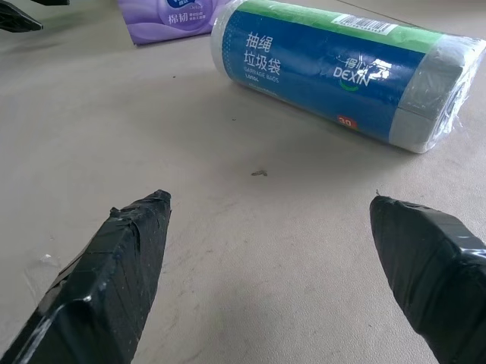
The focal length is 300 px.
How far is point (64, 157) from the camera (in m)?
0.20
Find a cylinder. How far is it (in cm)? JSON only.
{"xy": [342, 72], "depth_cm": 15.6}
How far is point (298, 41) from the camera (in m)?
0.17
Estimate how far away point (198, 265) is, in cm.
13.5
